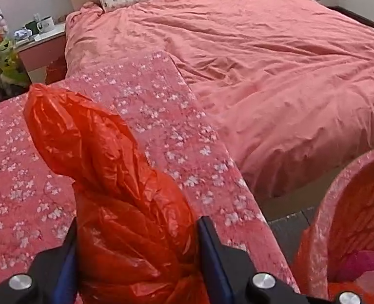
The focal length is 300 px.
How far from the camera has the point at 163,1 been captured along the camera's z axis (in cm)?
179.7

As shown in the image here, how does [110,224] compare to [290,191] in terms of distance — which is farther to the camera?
[290,191]

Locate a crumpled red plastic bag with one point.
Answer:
(125, 224)

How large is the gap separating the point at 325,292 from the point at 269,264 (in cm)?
5.0

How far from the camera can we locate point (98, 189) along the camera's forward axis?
0.103 meters

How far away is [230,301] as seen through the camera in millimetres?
76

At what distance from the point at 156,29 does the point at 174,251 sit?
147.1 centimetres

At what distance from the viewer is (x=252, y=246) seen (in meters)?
0.210

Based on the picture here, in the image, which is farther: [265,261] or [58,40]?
[58,40]

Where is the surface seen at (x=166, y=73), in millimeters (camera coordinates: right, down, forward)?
(-29, -116, 432)

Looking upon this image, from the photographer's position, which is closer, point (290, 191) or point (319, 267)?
point (319, 267)

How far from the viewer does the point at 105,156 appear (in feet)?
0.335

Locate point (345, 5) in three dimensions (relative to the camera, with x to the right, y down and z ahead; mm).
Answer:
(1686, -1471, 2511)

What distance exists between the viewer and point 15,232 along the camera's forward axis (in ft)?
0.786

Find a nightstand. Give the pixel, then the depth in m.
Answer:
[42,48], 1.834 m

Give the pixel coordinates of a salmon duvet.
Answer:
(291, 63)

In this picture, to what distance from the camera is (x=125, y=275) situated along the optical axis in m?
0.092

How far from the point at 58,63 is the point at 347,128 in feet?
6.092

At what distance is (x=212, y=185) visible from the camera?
259 mm

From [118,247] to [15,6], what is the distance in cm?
249.0
